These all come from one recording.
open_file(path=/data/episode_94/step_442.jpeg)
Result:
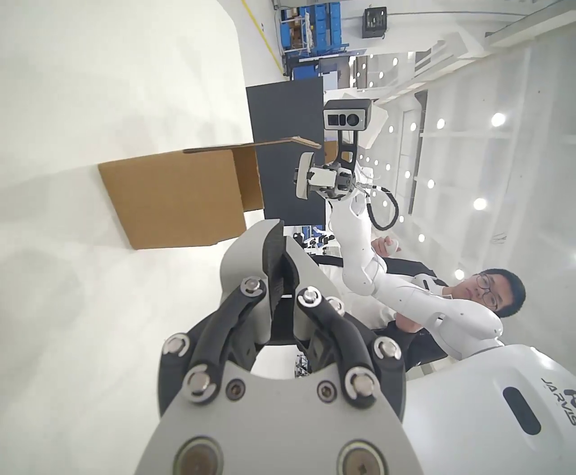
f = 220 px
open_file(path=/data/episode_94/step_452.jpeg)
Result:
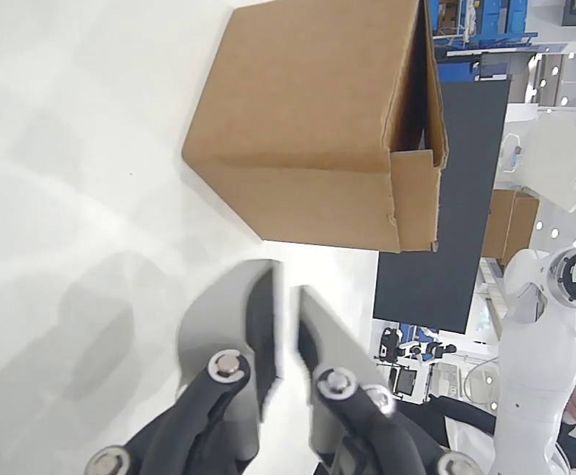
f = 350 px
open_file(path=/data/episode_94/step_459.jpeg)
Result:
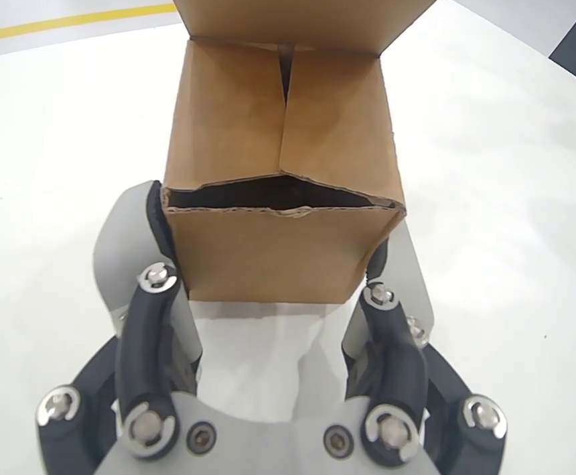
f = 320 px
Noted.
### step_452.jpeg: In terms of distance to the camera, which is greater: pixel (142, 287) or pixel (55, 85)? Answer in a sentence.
Comparing how far pixel (142, 287) and pixel (55, 85) are from the camera, the farther is pixel (142, 287).

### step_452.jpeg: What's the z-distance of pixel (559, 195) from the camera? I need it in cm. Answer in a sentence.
Pixel (559, 195) appears at a camera distance of 104.6 cm.

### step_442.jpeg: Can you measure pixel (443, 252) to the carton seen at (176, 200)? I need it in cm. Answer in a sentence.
Going straight from pixel (443, 252) to the carton seen at (176, 200) covers 823.8 cm.

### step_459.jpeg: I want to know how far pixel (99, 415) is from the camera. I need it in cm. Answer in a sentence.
Seen from the camera, pixel (99, 415) lies at a depth of 7.2 cm.

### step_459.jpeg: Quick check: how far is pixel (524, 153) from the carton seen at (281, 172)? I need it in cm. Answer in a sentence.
The direct distance between pixel (524, 153) and the carton seen at (281, 172) works out to 25.2 cm.

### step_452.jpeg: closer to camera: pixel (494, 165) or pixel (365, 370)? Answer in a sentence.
Between pixel (365, 370) and pixel (494, 165), the nearer to the camera turns out to be pixel (365, 370).

